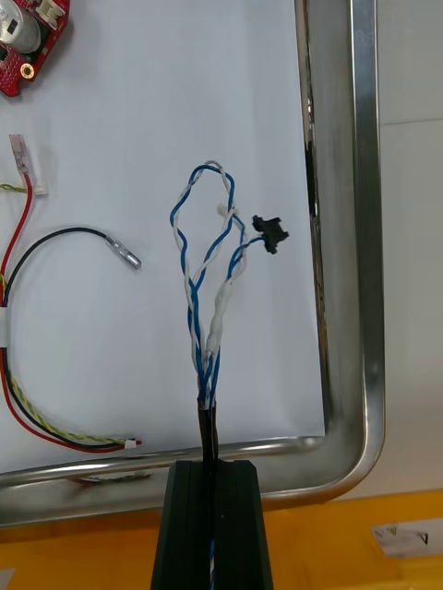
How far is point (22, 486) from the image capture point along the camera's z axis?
209 mm

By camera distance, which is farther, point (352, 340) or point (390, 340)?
point (390, 340)

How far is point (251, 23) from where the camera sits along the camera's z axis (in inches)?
6.58

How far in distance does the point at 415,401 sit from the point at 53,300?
21.7 centimetres

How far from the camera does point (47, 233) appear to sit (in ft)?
0.60

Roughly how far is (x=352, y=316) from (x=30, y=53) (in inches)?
7.47

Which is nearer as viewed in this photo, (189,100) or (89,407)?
(189,100)

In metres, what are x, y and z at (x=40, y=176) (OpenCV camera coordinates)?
(-0.085, -0.058, 0.178)

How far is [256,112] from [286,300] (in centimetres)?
9.7

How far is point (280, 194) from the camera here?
0.607 ft

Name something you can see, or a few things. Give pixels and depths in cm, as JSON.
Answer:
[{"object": "metal tray", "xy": [355, 277], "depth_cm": 16.7}, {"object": "round red circuit board", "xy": [28, 38], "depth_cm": 14.9}]

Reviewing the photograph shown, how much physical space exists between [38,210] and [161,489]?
0.529 ft

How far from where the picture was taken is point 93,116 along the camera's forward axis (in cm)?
17.3

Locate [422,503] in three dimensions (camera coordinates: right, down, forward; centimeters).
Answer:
(12.8, 12.9, 22.2)

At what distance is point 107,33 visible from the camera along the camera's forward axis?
165 mm

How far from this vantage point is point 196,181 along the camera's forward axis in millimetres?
181

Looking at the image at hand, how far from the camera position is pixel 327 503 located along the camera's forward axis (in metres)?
0.23

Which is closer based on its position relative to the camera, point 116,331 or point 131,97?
point 131,97
